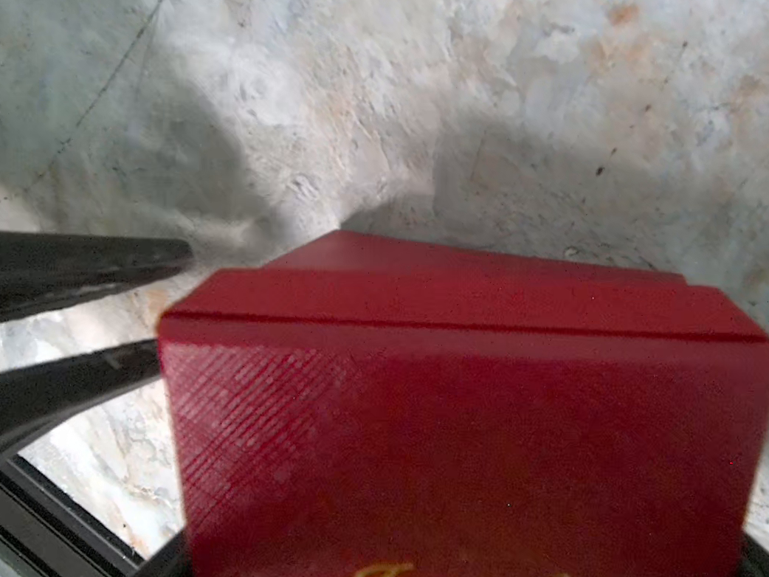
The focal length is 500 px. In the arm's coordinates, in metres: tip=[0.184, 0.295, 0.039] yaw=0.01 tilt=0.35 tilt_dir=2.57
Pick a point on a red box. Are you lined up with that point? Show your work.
Red box: at (469, 453)
Where the gripper would land: (451, 538)
Gap right in the image ≈ 0.006 m
Gap up in the image ≈ 0.030 m
Image right, in the arm's axes = (cos(yaw), sin(yaw)) = (cos(0.01), sin(0.01)) = (1.000, 0.010)
Image up, in the arm's axes = (-sin(yaw), cos(yaw)) = (-0.010, 1.000)
Move = gap right × image right + gap up × image up = 0.006 × (1.000, 0.010) + 0.030 × (-0.010, 1.000) = (0.006, 0.030) m
Goal = tip + move = (0.184, 0.295) + (0.006, 0.030) = (0.190, 0.325) m
Distance to move = √(0.006² + 0.030²) = 0.031 m
Lined up (within 0.02 m)? 0.031 ≥ 0.02, so no
